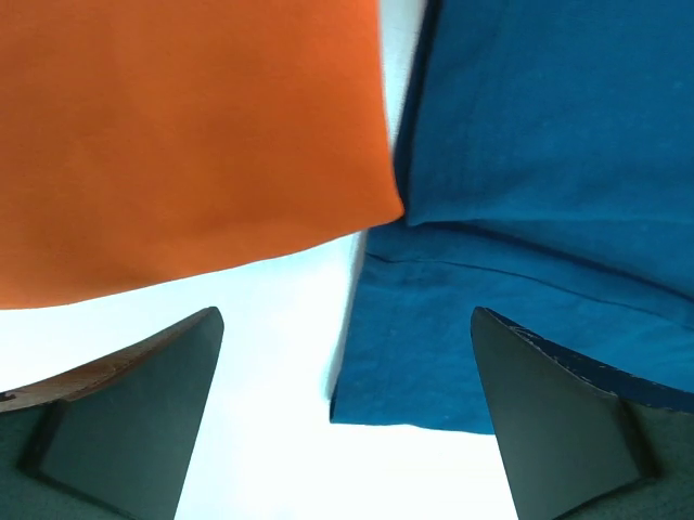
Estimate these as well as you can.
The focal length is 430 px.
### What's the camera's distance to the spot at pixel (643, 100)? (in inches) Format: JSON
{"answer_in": 5.9}

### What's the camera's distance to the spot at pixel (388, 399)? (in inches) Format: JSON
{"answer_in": 9.0}

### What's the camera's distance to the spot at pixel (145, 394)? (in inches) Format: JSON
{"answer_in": 3.8}

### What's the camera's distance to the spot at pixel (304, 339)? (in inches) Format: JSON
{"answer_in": 8.1}

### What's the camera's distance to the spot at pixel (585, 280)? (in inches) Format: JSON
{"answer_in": 7.5}

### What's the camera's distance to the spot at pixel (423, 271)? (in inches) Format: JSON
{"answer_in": 7.3}

